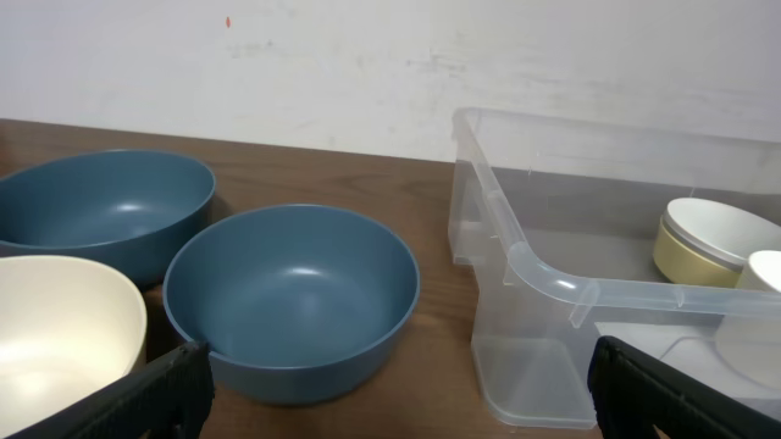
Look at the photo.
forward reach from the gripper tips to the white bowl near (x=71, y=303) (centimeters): 13.5
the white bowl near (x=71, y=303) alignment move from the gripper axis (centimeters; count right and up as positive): -21.0, -8.9
